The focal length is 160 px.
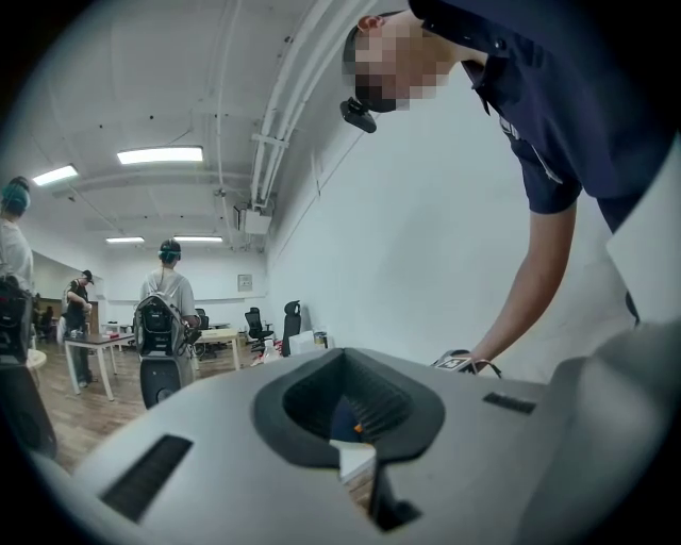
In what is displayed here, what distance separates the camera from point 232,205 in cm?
303.8

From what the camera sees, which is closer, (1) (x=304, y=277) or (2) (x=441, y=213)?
(2) (x=441, y=213)

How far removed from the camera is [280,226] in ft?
9.514

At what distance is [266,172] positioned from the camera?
174.1cm

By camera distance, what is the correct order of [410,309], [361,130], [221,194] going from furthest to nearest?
[221,194] → [361,130] → [410,309]

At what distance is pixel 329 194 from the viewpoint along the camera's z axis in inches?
49.76

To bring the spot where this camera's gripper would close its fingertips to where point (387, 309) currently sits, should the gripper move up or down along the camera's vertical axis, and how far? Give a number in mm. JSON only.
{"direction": "down", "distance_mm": 134}

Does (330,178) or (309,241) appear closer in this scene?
(330,178)

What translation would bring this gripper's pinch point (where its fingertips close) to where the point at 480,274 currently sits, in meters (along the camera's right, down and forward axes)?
(0.431, -0.045, 0.305)

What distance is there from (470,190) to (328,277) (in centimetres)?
108.4

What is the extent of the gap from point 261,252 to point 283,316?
9.753ft

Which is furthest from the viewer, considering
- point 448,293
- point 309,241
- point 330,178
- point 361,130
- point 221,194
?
point 221,194

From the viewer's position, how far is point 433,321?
0.556 metres

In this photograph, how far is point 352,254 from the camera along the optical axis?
101.2 cm

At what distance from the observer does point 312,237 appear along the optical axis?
157.9cm

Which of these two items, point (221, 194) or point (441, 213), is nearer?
point (441, 213)

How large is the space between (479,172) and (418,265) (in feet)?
1.345

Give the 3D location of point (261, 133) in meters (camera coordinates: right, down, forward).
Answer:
(-0.799, -1.367, 1.192)

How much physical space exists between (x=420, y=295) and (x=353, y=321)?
519mm

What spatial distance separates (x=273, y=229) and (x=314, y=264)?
2.544 metres

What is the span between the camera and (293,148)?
6.740ft

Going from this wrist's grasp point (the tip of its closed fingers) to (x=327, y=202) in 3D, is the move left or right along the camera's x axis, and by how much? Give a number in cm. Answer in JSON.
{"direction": "left", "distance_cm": 13.4}

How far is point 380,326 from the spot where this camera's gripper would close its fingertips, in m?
0.758

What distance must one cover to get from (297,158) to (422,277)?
2406mm

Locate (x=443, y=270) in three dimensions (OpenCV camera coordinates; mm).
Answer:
(369, -2, 528)

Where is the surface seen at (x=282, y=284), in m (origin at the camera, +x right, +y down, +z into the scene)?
(-1.095, 0.247, 2.842)

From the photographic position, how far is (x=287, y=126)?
3.936ft
